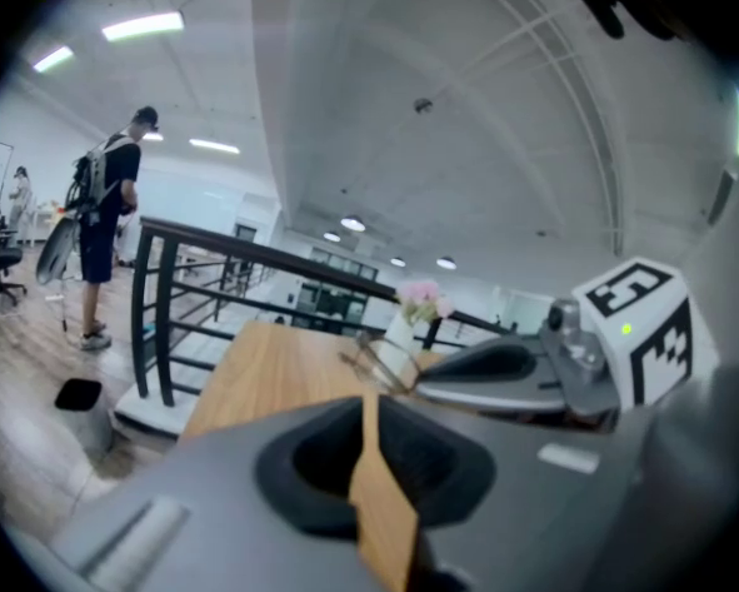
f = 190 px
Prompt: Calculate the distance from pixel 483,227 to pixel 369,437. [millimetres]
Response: approximately 5362 millimetres

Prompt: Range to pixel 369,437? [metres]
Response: approximately 0.275 metres

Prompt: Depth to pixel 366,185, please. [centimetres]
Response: approximately 392.5 centimetres

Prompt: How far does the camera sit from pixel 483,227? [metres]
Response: approximately 4.286 metres

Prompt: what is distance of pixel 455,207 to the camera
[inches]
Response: approximately 152.7 inches

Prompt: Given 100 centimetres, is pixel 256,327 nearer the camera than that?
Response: yes

